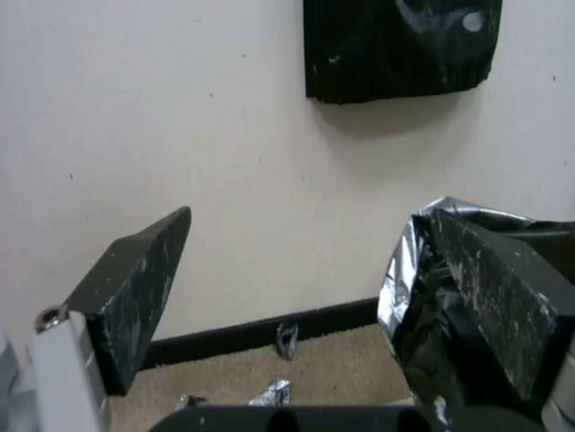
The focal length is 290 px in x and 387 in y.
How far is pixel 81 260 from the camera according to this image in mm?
556

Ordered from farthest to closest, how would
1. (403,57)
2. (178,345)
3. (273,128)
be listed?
1. (178,345)
2. (273,128)
3. (403,57)

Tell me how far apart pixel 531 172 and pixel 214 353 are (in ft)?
2.417

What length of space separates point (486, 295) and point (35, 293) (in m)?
0.743

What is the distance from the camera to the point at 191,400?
58.5 centimetres

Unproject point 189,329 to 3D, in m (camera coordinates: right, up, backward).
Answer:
(-0.216, -0.183, -0.649)

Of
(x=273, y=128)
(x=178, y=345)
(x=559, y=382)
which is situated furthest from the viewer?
(x=178, y=345)

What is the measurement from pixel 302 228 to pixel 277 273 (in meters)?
0.096

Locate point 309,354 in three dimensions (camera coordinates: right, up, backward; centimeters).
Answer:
(5.0, -22.6, -65.0)

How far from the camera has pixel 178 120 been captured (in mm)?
489

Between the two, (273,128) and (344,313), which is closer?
(273,128)

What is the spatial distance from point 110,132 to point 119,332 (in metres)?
0.496

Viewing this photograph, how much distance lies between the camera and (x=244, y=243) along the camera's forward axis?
0.586m

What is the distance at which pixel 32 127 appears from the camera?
47.0 cm

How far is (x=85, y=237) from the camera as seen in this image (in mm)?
541

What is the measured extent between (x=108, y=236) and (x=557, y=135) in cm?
88.1

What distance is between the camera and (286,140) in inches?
20.56

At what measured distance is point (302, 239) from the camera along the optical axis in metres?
0.600

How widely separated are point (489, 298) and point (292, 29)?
0.448m

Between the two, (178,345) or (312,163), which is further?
(178,345)

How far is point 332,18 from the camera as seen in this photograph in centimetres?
42.2

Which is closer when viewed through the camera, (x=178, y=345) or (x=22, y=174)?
(x=22, y=174)

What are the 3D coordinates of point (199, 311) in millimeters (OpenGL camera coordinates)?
(-190, -149, -633)
